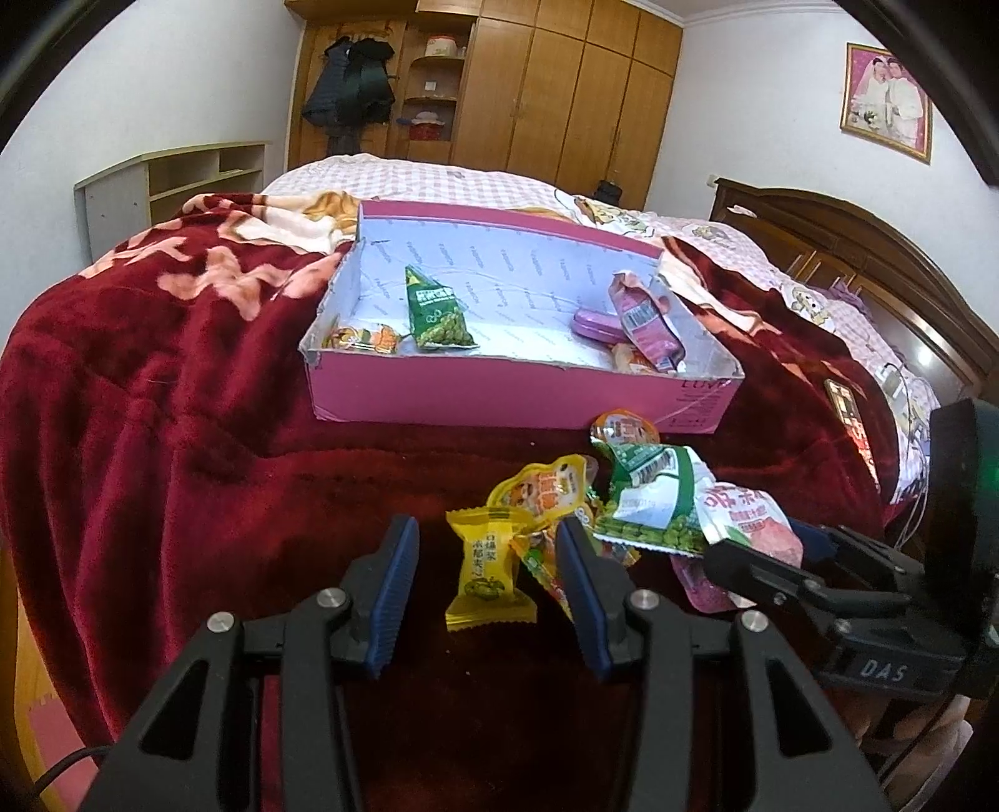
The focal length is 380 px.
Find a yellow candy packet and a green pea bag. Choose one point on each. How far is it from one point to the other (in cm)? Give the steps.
Yellow candy packet: pixel (487, 593), depth ≈ 12.4 cm
Green pea bag: pixel (435, 314), depth ≈ 24.1 cm
Offset in the image plane ≈ 13.5 cm
Depth offset = 24.1 − 12.4 = 11.7 cm
Distance = √(offset in the image plane² + depth offset²) = √(13.5² + 11.7²) = 17.9 cm
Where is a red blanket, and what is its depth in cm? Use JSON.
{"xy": [175, 483], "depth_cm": 13.1}
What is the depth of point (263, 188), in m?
1.609
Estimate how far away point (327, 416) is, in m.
0.196
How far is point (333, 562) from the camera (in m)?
0.129
